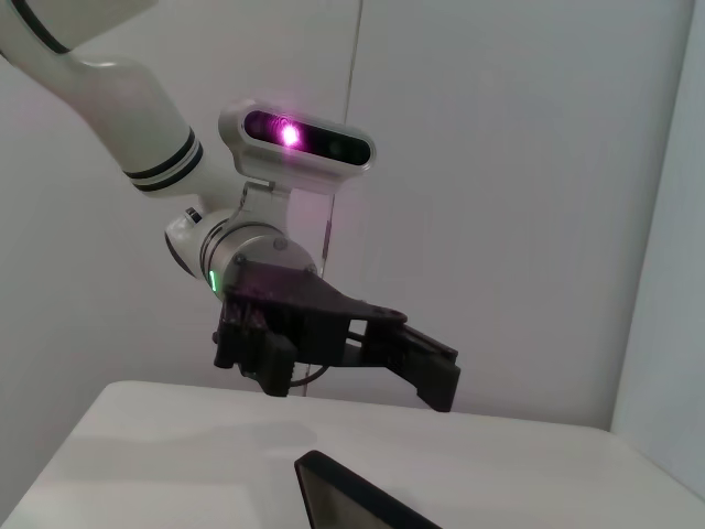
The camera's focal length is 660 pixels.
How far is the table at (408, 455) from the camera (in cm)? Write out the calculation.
Physical size: about 59.3 cm
Opposite edges: (55, 455), (639, 455)
Apparent size = 639 - 55 = 584 px
Depth = focal length * physical size / apparent size = 660 * 59.3 / 584 = 67.0 cm
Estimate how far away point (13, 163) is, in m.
0.692
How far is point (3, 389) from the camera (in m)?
0.727
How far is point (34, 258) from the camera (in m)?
0.708
